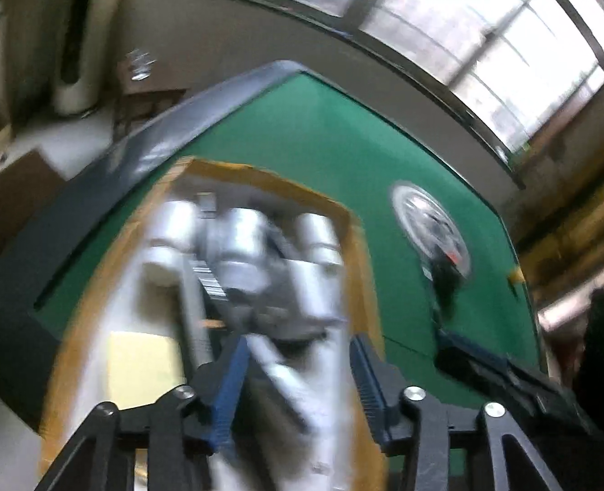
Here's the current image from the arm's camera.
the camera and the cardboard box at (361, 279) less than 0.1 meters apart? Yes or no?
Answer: No.
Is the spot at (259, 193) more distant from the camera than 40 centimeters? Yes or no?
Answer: No.
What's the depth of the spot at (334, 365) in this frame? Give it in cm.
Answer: It's 21.4 centimeters away.
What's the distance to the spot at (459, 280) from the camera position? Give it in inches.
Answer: About 13.8 inches.
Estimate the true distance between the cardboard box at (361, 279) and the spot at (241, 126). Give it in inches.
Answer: roughly 11.1 inches
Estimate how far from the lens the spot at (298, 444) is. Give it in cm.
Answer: Roughly 15.7 centimeters from the viewpoint.
